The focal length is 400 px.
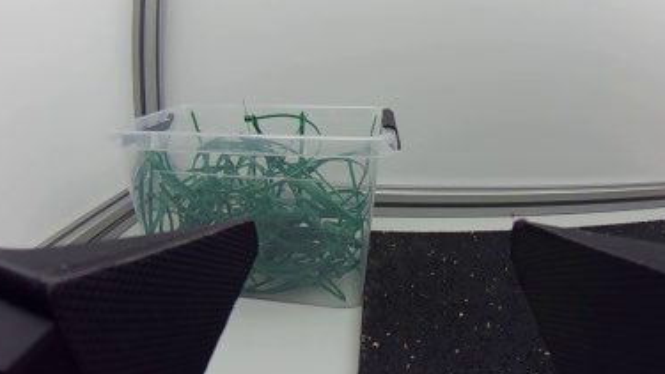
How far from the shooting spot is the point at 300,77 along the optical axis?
607 millimetres

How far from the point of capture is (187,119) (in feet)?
1.626

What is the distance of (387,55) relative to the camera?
22.85 inches

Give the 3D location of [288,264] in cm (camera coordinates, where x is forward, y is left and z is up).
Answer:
(37.7, 4.3, -7.4)

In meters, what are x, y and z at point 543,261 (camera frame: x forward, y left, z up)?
(0.091, -0.052, -0.020)

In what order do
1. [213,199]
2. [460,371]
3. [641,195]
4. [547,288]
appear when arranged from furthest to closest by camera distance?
[641,195] > [213,199] > [460,371] > [547,288]

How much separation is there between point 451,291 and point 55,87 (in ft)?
1.717

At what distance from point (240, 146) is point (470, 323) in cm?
25.3

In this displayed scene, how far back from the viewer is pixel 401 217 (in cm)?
60.4

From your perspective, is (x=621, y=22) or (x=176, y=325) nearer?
(x=176, y=325)

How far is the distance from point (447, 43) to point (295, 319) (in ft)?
1.463

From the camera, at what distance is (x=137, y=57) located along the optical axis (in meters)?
0.575

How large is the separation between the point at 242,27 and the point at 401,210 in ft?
1.248

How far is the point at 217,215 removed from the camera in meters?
0.362

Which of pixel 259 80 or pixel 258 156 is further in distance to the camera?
pixel 259 80

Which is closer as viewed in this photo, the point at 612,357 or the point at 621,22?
the point at 612,357

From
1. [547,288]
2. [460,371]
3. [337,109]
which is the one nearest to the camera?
[547,288]

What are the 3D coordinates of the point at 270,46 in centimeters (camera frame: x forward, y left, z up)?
(59.6, 10.1, 21.5)

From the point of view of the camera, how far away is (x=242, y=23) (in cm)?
58.9

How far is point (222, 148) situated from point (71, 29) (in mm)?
321

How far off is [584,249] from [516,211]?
1.858 ft

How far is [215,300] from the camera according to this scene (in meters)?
0.096

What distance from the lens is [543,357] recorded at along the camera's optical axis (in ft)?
0.914
